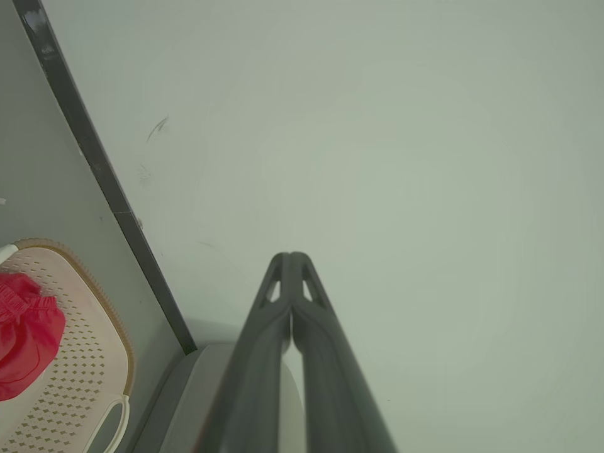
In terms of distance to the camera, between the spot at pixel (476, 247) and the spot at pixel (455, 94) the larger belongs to the spot at pixel (476, 247).
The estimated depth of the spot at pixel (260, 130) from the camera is 50 centimetres.
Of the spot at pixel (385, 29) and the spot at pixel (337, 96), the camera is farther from the spot at pixel (337, 96).
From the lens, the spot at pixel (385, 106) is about 43 centimetres away.
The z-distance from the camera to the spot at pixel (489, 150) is 43 centimetres.
